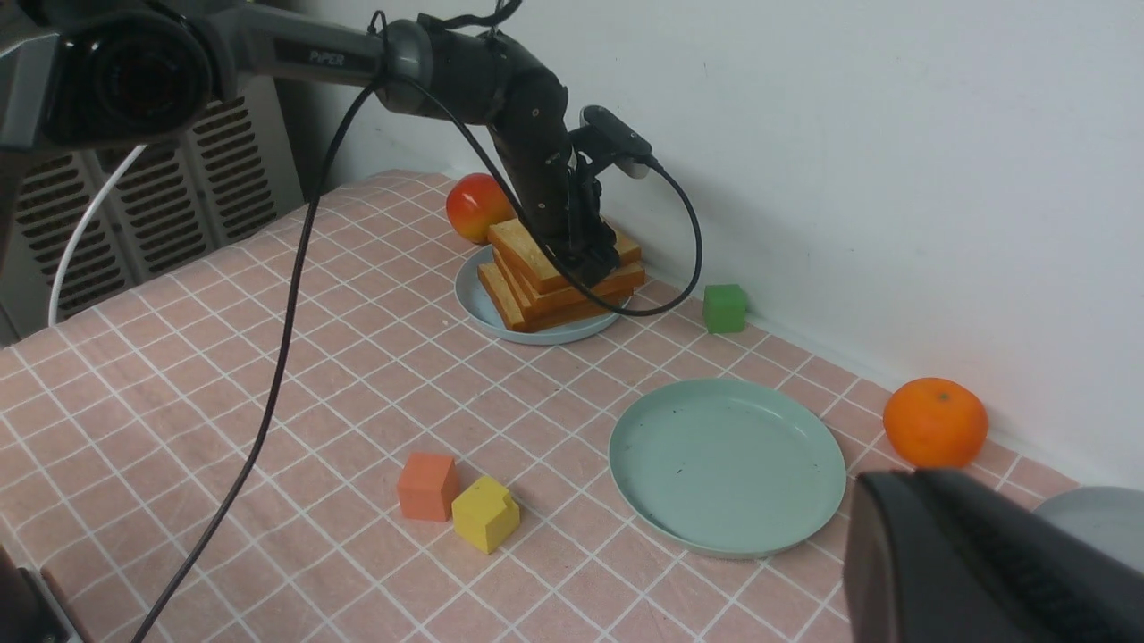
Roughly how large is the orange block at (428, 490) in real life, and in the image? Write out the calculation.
Actual span ~ 5.0 cm
Edges: (426, 520), (431, 454)
Span in pixels = sqrt((431 - 426)**2 + (520 - 454)**2) = 66 px
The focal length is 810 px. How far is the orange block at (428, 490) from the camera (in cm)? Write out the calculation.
Depth = focal length * actual span / span in pixels = 810 * 5.0 / 66 = 61.4 cm
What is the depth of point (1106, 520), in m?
0.615
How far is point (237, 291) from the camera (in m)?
0.875
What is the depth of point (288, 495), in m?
0.649
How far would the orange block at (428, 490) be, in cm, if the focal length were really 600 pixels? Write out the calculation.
Depth = focal length * actual span / span in pixels = 600 * 5.0 / 66 = 45.5 cm
